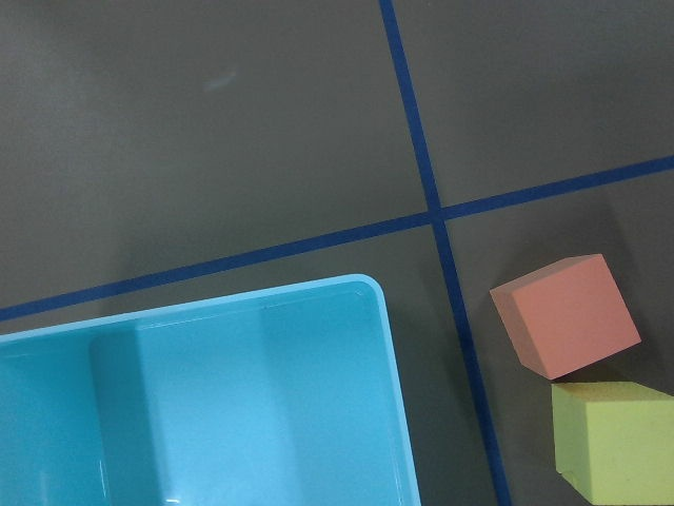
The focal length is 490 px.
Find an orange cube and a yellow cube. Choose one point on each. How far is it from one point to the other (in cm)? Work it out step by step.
Orange cube: at (566, 314), depth ~ 31.9 cm
Yellow cube: at (616, 436), depth ~ 31.1 cm
Difference in the image plane ~ 8.2 cm
Depth difference = 31.9 - 31.1 = 0.8 cm
Total distance = sqrt(difference in the image plane**2 + depth difference**2) = sqrt(8.2**2 + 0.8**2) = 8.2 cm
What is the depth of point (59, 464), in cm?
33.9
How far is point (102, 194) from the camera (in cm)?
40.0
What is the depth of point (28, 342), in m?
0.29
